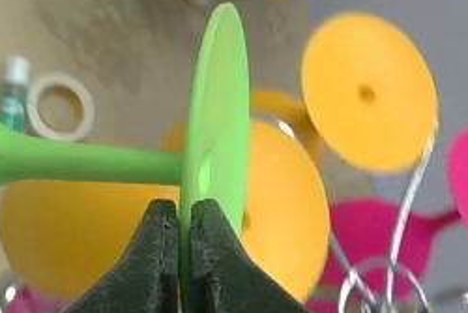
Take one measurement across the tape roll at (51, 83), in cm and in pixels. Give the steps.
Actual size ~ 5.7 cm
Edges: (27, 107), (92, 107)
Size in pixels = 92 - 27 = 65 px
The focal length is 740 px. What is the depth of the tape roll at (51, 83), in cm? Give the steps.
Depth = focal length * actual size / size in pixels = 740 * 5.7 / 65 = 64.9 cm
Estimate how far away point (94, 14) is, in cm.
67.0
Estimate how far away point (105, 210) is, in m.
0.321
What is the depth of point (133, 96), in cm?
67.2
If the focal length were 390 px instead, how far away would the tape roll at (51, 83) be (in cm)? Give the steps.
Depth = focal length * actual size / size in pixels = 390 * 5.7 / 65 = 34.2 cm
